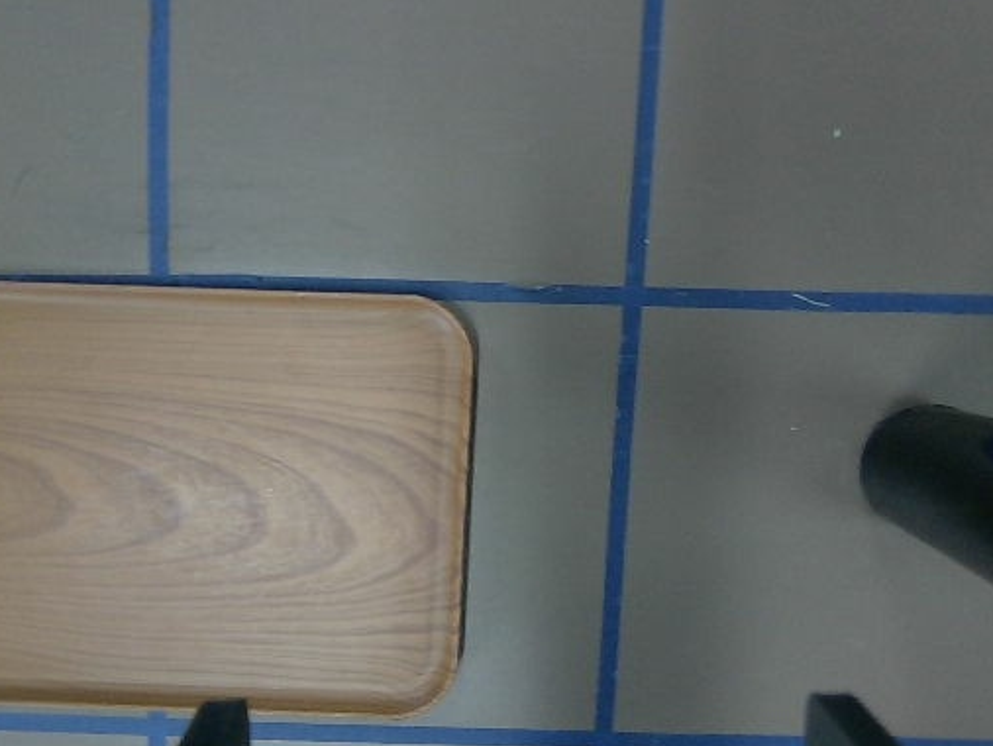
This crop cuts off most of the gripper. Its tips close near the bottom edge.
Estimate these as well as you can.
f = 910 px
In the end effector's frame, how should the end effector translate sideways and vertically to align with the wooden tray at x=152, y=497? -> You'd move 17.3 centimeters left and 3.4 centimeters down.
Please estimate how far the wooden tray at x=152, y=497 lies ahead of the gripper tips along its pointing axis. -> Something like 31.8 centimeters.
